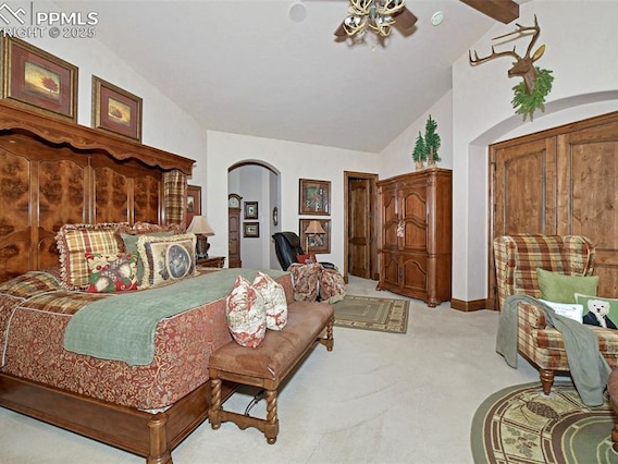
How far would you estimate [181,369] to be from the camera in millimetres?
1641

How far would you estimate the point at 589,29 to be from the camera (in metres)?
3.05

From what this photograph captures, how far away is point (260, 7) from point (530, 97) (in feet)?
9.98

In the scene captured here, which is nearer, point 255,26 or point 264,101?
point 255,26

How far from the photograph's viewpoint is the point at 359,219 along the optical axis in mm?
7230

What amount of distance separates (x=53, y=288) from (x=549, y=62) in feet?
16.7

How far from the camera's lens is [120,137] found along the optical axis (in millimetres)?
3210

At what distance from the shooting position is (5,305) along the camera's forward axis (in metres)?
2.02

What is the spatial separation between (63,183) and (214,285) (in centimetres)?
190

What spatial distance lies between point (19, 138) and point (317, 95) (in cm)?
347

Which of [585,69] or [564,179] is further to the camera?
[564,179]

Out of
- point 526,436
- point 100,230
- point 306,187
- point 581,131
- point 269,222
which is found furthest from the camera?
point 269,222

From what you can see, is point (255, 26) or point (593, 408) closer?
point (593, 408)

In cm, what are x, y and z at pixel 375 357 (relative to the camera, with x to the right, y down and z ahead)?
(60, 113, 283)

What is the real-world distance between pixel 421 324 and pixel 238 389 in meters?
2.39

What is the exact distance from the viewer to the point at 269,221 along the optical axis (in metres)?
7.63

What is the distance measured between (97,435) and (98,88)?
316cm

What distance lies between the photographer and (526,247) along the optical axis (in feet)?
9.41

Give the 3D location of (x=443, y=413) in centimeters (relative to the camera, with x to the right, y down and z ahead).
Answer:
(86, 116, 200)

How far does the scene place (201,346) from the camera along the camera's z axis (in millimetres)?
1802

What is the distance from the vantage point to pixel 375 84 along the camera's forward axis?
14.8 ft

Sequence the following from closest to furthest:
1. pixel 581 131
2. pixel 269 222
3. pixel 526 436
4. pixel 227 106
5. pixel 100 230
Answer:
pixel 526 436
pixel 100 230
pixel 581 131
pixel 227 106
pixel 269 222

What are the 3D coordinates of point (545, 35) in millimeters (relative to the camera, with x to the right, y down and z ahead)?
(2572, -2134, 3396)
